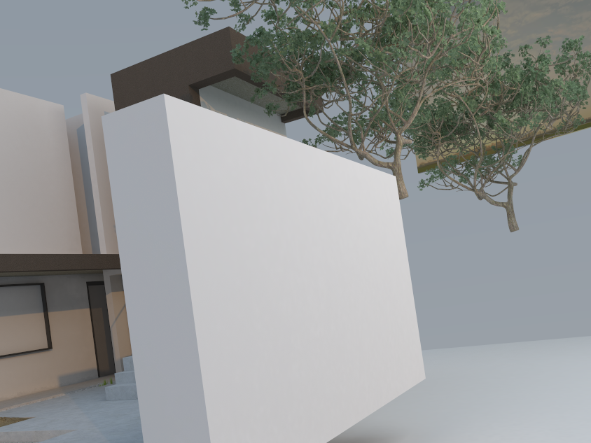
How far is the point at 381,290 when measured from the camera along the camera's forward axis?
6.21 meters

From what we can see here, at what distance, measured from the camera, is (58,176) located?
12692 mm

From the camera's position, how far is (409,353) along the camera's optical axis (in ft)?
21.8

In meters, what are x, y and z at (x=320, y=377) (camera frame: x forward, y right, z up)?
(4.65, 0.19, -1.19)

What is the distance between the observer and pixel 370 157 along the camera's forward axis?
9.32m

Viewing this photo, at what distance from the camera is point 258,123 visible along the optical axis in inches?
521

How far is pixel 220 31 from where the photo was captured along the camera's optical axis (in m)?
10.9

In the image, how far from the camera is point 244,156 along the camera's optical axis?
4244 millimetres

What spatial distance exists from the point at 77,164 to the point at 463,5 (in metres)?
9.25

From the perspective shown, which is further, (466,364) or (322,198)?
(466,364)

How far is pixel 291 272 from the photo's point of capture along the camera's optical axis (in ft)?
14.9

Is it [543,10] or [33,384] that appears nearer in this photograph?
[33,384]

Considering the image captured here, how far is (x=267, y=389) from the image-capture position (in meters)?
3.94

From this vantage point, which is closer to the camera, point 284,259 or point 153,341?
point 153,341

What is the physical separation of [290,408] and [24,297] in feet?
28.7

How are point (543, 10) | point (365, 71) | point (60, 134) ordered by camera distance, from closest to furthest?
1. point (365, 71)
2. point (60, 134)
3. point (543, 10)

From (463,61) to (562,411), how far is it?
7.23 metres

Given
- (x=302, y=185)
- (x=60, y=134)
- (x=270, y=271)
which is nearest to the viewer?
(x=270, y=271)

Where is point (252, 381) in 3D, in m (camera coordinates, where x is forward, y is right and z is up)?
(3.80, -0.27, -1.00)

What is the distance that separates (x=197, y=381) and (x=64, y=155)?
10743mm

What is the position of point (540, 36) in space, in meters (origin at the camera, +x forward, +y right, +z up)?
(19.49, 7.37, 5.55)

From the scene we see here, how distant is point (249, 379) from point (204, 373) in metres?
0.47

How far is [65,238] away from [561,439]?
9951 mm
